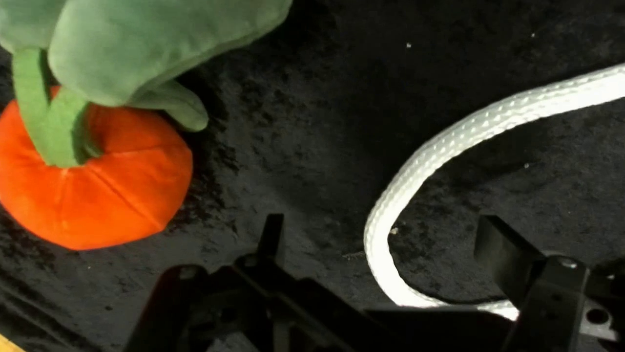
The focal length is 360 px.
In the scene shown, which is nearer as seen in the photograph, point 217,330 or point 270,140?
point 217,330

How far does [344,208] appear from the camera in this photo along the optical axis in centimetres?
20.5

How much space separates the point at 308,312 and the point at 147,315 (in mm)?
41

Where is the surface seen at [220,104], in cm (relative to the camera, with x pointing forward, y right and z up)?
(18.7, -4.9, 3.8)

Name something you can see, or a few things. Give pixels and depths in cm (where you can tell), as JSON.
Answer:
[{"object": "white braided rope", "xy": [406, 181]}, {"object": "plush orange pumpkin", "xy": [132, 195], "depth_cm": 14.7}]

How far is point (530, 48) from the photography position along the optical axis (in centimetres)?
15.6

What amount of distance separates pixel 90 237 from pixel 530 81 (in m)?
0.203

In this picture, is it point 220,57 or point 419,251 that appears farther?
point 419,251

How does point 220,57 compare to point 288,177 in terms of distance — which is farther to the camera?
point 288,177

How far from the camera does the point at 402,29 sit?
0.523 ft

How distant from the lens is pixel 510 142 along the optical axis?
17.5 centimetres

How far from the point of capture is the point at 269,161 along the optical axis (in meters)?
0.198

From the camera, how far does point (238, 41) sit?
0.121 meters

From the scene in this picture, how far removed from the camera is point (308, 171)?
0.198 metres

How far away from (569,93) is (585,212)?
0.232 ft

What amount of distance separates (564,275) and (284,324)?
0.281 ft

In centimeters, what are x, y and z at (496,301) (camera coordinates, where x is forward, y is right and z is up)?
(21.9, 11.1, -7.6)

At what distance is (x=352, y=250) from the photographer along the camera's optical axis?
217 mm
